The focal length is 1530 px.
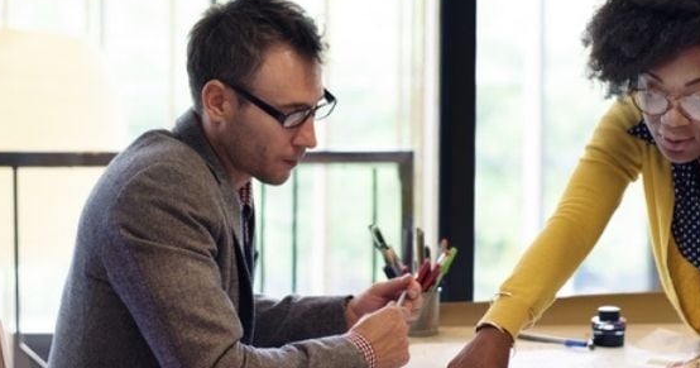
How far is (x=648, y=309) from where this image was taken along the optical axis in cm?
272

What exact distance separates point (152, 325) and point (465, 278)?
141cm

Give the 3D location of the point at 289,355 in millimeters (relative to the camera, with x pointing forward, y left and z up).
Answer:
(1969, 77, -220)

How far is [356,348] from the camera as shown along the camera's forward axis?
6.70ft

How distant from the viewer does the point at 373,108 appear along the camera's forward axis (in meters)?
3.24

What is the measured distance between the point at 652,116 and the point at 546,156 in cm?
108

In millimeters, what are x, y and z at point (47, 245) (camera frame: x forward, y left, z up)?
(3094, 608, -124)

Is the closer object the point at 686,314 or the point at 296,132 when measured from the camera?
the point at 296,132

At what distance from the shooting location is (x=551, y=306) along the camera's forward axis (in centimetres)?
271

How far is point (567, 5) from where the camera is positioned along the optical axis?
3396 millimetres

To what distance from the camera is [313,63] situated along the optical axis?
214 centimetres

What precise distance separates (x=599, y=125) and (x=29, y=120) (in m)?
1.15

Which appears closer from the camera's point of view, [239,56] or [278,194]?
[239,56]

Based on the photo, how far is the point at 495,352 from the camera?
2089 mm

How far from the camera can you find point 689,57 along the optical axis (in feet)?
7.51

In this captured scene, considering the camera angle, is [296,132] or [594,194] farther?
[594,194]

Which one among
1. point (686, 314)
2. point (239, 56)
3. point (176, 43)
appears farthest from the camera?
point (176, 43)

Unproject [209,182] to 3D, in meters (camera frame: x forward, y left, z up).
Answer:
(2.03, 0.19, 0.00)

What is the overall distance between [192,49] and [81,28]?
961mm

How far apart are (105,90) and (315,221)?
54 cm

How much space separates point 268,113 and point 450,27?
114 centimetres

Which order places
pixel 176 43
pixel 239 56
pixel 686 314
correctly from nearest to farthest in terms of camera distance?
pixel 239 56 → pixel 686 314 → pixel 176 43

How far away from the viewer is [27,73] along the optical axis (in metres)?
3.05
